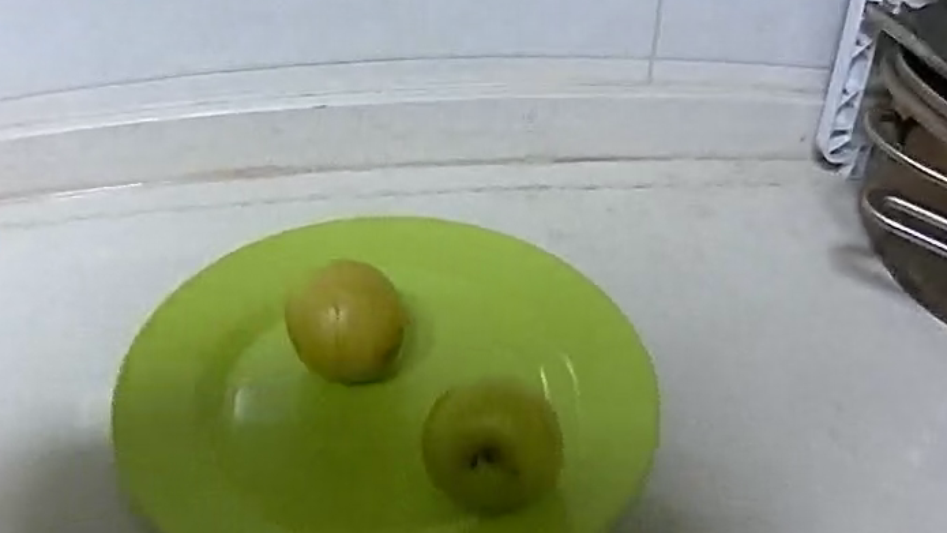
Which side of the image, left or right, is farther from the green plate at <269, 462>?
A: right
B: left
A
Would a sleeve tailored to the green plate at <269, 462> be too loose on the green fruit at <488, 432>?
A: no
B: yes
B
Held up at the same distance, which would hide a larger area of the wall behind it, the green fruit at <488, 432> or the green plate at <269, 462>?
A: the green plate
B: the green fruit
A
